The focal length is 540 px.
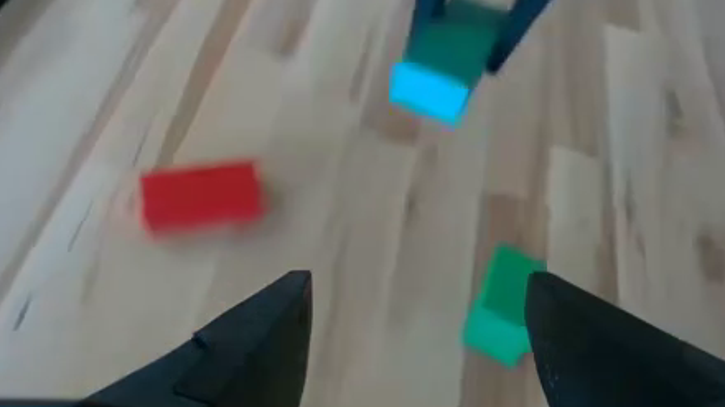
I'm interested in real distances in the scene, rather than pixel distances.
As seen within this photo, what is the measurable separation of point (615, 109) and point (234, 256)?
0.29 meters

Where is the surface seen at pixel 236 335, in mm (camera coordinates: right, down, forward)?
(-18, 18, 75)

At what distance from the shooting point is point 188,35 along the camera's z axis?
35.7cm

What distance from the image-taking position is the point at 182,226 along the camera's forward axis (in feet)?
0.94

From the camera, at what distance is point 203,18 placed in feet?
1.20

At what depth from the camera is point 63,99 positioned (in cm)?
31.6

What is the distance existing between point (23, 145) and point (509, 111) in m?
0.30

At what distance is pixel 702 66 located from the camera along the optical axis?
42.3 cm

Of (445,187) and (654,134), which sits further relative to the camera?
(654,134)

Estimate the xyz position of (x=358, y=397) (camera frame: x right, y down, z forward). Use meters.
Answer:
(-0.002, 0.093, 0.256)

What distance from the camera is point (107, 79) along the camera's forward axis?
1.079 ft

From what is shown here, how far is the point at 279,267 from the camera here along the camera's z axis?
0.930 feet

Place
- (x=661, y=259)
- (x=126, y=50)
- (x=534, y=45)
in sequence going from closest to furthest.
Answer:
1. (x=661, y=259)
2. (x=126, y=50)
3. (x=534, y=45)

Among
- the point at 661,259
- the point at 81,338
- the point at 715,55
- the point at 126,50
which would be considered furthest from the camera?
the point at 715,55

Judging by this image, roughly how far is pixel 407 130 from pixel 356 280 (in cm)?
11.0

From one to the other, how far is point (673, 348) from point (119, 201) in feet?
0.92

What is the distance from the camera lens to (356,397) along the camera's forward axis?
0.838 feet

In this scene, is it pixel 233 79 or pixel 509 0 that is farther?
pixel 509 0

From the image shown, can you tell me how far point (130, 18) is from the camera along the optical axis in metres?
0.36

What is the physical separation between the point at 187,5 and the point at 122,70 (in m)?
0.07

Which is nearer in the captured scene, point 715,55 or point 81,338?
point 81,338

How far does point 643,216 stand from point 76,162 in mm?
342

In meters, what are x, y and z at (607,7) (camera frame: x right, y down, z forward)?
(0.207, -0.166, 0.443)
